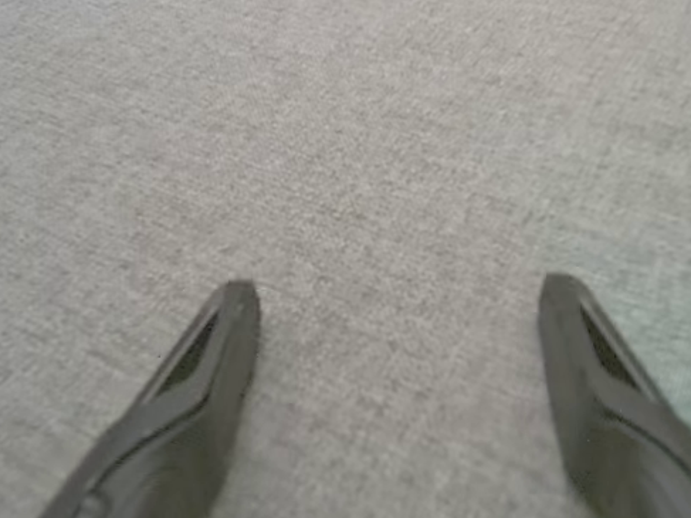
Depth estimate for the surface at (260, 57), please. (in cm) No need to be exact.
16 centimetres
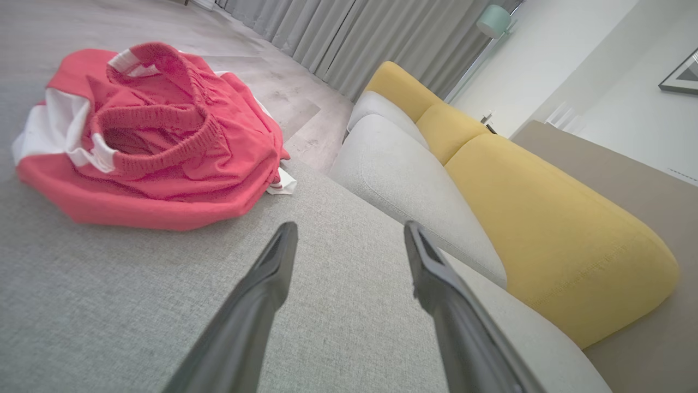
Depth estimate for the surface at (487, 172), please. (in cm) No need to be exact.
127 centimetres
